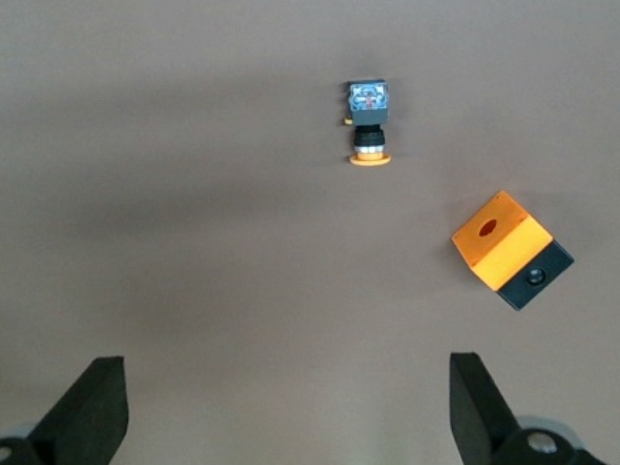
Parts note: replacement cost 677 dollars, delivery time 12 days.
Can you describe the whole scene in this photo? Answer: Two small objects lie apart on a plain greyish surface: a block that is part orange and part black, and a small device with a blue-grey body and a yellow disc-shaped end. Two dark gripper fingers reach in from the bottom of the view.
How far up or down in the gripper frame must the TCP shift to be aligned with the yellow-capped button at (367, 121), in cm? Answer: up by 5.8 centimetres
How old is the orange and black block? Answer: The photo can't show how old the block is, so I can't tell.
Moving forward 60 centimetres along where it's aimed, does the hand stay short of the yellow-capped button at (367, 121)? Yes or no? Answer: no
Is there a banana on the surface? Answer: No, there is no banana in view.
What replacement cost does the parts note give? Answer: The note gives a replacement cost of 677 dollars.
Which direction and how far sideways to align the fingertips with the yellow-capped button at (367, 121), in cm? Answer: right by 5.3 centimetres
